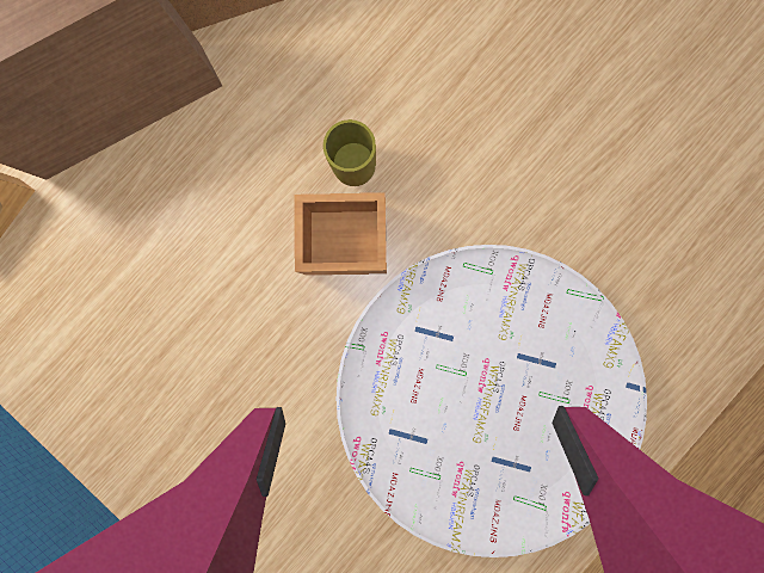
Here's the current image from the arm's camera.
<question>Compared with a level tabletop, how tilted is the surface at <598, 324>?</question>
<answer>23 degrees</answer>
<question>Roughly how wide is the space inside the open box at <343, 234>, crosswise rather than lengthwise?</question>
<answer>2.0 inches</answer>
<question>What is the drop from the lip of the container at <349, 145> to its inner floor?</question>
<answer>1.5 inches</answer>
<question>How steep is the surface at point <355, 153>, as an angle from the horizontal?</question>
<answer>0 degrees</answer>
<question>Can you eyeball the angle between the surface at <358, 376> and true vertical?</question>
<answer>68 degrees</answer>
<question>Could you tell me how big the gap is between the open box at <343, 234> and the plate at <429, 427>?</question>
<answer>0.3 inches</answer>
